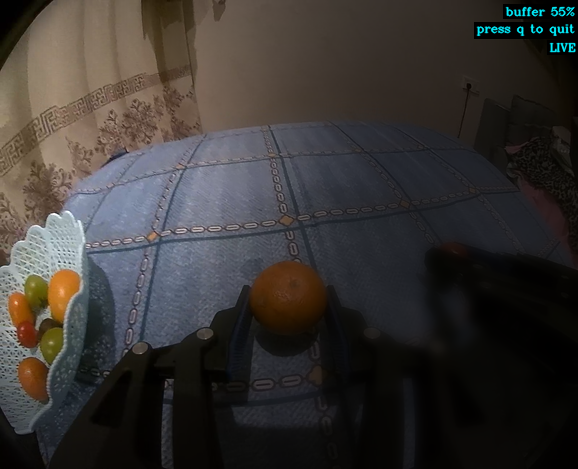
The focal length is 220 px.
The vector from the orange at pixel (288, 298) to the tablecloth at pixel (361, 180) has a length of 19 centimetres.
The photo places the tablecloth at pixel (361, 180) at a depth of 24 centimetres.
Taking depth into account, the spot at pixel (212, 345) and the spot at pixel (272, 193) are 18 centimetres apart.
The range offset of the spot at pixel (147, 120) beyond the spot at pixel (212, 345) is 41 centimetres.
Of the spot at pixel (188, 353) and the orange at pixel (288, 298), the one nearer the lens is the spot at pixel (188, 353).
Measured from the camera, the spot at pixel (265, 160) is 28 centimetres away.
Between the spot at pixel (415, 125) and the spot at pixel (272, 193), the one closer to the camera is the spot at pixel (272, 193).
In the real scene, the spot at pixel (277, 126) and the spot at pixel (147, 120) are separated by 41 centimetres, point to point.
